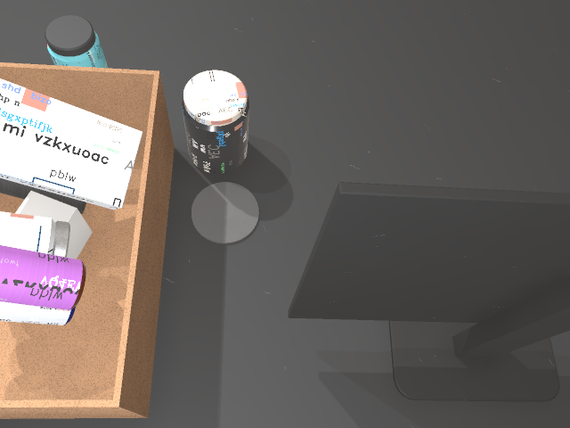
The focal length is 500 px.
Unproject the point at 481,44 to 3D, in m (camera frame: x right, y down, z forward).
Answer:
(0.358, -0.309, 0.911)

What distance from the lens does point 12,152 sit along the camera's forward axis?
0.538 meters

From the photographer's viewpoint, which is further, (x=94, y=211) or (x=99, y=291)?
(x=94, y=211)

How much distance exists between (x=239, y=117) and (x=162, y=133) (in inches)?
3.95

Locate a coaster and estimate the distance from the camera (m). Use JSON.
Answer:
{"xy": [224, 212], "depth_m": 0.716}

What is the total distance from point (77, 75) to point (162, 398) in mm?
403

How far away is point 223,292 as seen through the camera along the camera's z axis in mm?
671

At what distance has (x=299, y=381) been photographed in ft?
2.071

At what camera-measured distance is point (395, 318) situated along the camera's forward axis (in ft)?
1.908

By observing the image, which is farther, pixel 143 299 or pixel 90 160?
pixel 90 160

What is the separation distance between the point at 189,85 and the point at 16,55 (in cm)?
35.7

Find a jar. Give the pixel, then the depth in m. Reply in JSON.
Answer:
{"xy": [35, 234], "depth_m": 0.533}

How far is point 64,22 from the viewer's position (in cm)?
66.1

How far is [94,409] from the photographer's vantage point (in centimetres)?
47.1

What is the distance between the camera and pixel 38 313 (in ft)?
1.738

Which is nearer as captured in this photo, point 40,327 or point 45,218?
point 45,218

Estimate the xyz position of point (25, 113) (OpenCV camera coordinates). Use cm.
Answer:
(-28.4, -11.0, 54.8)

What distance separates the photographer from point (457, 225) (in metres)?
0.340

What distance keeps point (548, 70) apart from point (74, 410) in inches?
35.84
